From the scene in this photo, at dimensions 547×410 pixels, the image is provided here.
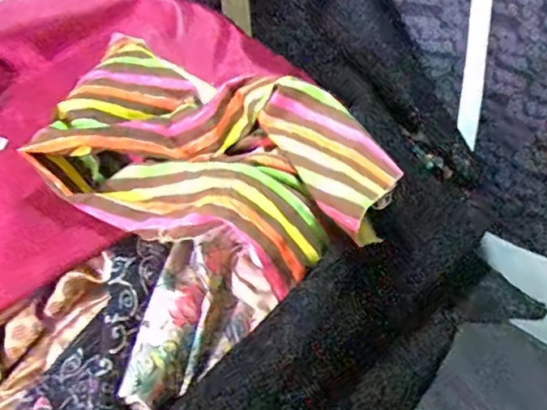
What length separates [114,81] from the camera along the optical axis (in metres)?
0.588

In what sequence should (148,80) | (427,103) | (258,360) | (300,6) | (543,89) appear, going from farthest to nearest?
(300,6)
(427,103)
(543,89)
(148,80)
(258,360)

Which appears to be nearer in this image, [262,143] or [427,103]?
[262,143]

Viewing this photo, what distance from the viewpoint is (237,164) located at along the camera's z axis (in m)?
0.524

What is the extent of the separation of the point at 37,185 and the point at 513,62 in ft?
2.005

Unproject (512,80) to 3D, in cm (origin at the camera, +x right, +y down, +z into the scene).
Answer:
(32.4, -16.9, 72.0)

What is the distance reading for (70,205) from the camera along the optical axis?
0.554 meters

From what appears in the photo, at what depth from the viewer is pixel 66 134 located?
1.736 ft

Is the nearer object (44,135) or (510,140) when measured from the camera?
(44,135)

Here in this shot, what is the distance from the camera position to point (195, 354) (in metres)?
0.549

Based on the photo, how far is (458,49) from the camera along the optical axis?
29.91 inches

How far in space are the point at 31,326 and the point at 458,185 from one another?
60.1cm

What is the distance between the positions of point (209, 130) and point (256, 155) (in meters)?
0.059

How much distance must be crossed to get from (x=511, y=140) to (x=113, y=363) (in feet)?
1.955

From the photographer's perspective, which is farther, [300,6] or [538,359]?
[300,6]

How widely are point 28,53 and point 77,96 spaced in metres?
0.186

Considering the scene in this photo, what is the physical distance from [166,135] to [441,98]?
43.2 centimetres

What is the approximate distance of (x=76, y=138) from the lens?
1.718 feet

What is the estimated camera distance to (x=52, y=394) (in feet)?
1.801

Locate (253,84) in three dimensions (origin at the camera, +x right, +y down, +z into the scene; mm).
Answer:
(-22, -133, 592)

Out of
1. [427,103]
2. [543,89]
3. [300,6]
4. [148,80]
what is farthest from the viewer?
[300,6]

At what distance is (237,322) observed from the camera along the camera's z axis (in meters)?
0.576

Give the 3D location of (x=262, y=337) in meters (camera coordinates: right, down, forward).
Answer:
(-0.010, 0.130, 0.523)
